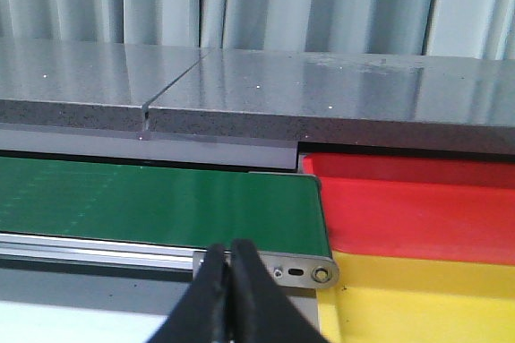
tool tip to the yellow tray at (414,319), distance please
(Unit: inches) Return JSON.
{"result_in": 12.5}
